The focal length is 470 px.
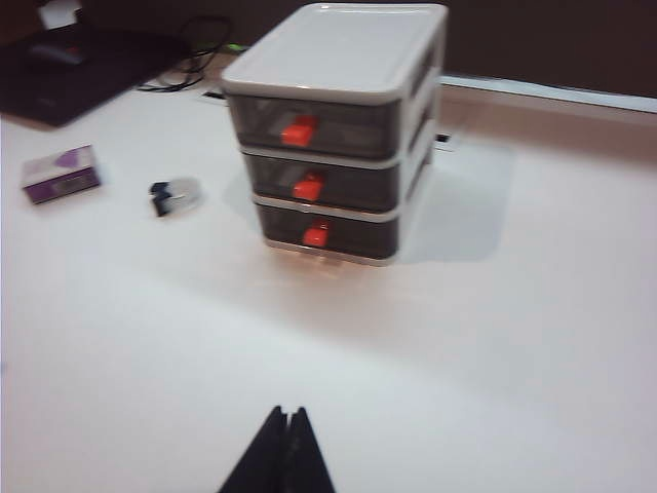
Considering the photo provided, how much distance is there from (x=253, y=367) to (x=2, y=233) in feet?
1.10

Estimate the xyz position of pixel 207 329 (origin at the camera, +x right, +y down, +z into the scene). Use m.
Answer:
(-0.099, 0.066, 0.365)

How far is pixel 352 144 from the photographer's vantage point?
324 mm

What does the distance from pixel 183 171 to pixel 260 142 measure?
0.22 m

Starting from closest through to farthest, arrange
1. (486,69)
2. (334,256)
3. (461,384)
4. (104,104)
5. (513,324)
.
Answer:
(461,384), (513,324), (334,256), (486,69), (104,104)

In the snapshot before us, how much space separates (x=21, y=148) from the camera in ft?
2.03

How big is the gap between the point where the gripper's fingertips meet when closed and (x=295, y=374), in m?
0.24

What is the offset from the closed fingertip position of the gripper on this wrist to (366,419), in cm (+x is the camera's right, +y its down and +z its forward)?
(3.0, 7.4, 20.1)

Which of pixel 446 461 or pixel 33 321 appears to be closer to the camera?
pixel 446 461

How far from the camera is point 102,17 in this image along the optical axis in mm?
899

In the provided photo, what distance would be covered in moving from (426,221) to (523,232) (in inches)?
3.29

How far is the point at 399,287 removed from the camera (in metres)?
0.38

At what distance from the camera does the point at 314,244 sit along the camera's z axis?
41.0 cm

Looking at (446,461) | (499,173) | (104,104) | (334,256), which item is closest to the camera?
(446,461)

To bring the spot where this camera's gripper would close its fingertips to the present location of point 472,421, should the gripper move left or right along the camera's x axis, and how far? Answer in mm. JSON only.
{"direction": "right", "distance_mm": 94}

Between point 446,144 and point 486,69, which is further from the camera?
point 486,69

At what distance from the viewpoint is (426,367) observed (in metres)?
0.32

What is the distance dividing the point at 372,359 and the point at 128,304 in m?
0.21

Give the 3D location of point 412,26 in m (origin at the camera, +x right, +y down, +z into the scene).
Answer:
(0.061, -0.171, 0.366)

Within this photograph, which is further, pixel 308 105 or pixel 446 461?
pixel 308 105

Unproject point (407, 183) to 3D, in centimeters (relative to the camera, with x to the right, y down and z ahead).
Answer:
(5.9, -5.0, 38.1)

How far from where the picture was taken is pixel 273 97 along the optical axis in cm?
31.8

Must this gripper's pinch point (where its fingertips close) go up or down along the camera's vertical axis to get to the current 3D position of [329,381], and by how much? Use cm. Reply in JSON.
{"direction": "down", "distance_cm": 5.6}

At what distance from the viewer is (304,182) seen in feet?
1.18

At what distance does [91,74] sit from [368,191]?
593mm

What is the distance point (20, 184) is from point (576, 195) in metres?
0.57

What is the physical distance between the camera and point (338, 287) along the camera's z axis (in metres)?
0.38
